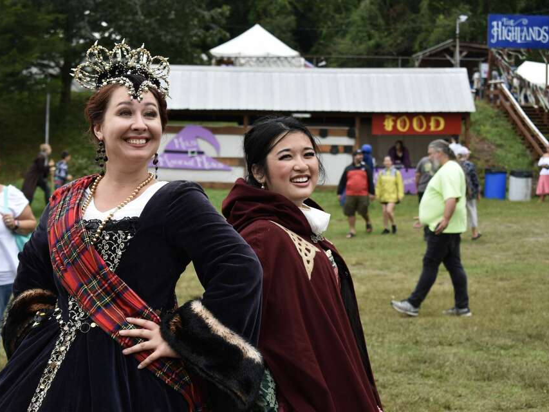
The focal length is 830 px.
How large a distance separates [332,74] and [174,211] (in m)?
23.7

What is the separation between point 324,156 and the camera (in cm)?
2497

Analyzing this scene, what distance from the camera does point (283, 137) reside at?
363 centimetres

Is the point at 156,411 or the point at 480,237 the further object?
the point at 480,237

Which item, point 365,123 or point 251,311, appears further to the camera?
point 365,123

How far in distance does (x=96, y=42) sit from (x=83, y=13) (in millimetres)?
30916

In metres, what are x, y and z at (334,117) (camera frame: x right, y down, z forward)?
(1.92, -2.81, 26.42)

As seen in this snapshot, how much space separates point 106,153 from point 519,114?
26357 mm

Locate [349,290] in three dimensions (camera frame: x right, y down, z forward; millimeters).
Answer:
(335, 376, 3700)

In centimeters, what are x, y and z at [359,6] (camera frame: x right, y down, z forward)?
(526, -1234, 5160)

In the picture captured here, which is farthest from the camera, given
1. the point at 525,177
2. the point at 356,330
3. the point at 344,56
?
the point at 344,56

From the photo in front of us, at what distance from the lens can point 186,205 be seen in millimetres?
2735

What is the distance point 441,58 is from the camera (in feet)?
131

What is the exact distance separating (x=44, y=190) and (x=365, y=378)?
1694 cm

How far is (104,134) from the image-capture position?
9.62 ft

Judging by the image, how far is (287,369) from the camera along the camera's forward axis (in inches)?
125

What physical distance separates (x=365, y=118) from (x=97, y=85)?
79.0ft

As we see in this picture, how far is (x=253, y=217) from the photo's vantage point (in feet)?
11.5

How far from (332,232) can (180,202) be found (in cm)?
1442

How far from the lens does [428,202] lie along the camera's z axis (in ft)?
28.9

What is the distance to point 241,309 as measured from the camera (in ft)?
8.81

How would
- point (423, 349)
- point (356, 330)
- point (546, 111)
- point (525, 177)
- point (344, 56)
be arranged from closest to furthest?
point (356, 330)
point (423, 349)
point (525, 177)
point (546, 111)
point (344, 56)

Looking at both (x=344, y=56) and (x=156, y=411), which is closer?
(x=156, y=411)
